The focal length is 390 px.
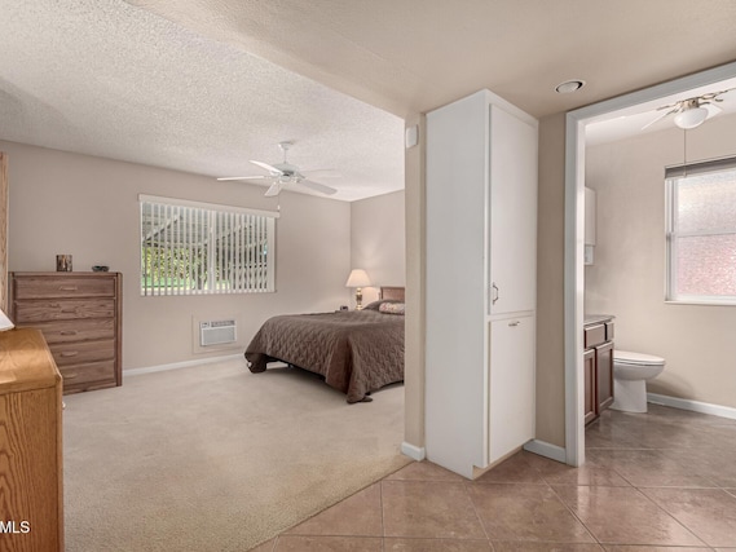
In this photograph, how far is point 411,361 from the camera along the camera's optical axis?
8.22 feet

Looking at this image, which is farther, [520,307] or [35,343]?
[520,307]

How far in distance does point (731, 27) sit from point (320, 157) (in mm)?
3401

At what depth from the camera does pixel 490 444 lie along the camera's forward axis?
2207 mm

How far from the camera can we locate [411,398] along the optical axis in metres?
2.51

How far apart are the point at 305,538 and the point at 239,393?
7.63 feet

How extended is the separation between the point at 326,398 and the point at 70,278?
110 inches

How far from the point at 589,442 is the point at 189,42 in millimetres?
3615

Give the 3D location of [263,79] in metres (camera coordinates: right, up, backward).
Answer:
(-0.71, 1.33, -2.62)

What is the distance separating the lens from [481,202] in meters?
2.14

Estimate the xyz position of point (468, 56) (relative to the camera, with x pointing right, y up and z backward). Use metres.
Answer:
(0.45, 1.00, -1.79)

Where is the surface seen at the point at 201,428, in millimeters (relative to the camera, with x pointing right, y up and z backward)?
(-1269, -1158, -2911)

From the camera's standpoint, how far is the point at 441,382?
2363mm

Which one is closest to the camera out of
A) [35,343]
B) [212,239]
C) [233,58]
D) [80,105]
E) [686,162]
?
[35,343]

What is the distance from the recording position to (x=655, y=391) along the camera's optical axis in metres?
3.60

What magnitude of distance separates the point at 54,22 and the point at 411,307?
2.51 m

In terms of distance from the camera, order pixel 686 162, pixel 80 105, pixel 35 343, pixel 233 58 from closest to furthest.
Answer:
1. pixel 35 343
2. pixel 233 58
3. pixel 80 105
4. pixel 686 162

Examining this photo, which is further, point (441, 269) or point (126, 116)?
point (126, 116)

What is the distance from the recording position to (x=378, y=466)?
238 centimetres

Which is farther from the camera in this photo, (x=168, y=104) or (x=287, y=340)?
(x=287, y=340)

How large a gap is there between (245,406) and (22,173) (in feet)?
10.7

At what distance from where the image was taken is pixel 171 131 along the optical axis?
3.51 meters

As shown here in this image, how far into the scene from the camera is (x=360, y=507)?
1.95 meters
